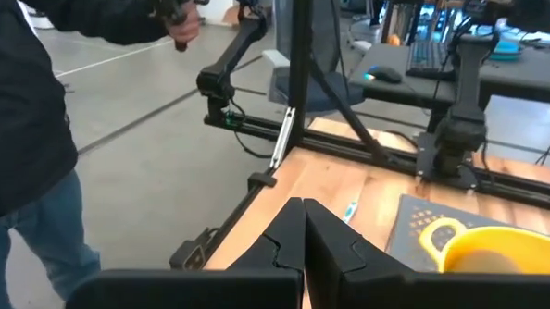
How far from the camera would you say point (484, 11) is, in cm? 40.9 cm, roughly.
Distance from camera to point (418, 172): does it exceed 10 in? Yes
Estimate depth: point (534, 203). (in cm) It's roughly 61.1 cm from the lens.
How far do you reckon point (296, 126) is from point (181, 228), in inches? Somewhere around 43.8 in.
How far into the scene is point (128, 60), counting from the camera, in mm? Its depth is about 4038 mm.
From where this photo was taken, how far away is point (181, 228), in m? That's 1.602 m.
